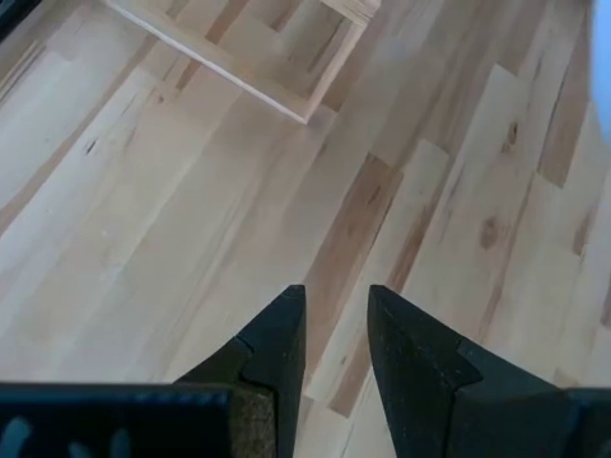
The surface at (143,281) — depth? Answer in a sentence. Along the camera's viewing axis, the surface at (143,281) is 32.9 cm out.
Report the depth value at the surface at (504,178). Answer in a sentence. From the viewpoint of this photo, the surface at (504,178) is 45.0 cm away.
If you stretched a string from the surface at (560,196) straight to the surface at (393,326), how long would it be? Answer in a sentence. The segment joining the surface at (560,196) and the surface at (393,326) has a length of 47.2 cm.
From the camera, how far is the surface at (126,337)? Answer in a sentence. Seen from the camera, the surface at (126,337) lies at a depth of 31.7 cm.
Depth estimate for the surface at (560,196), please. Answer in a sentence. The depth of the surface at (560,196) is 46.5 cm.
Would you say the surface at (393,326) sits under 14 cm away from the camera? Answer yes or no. yes
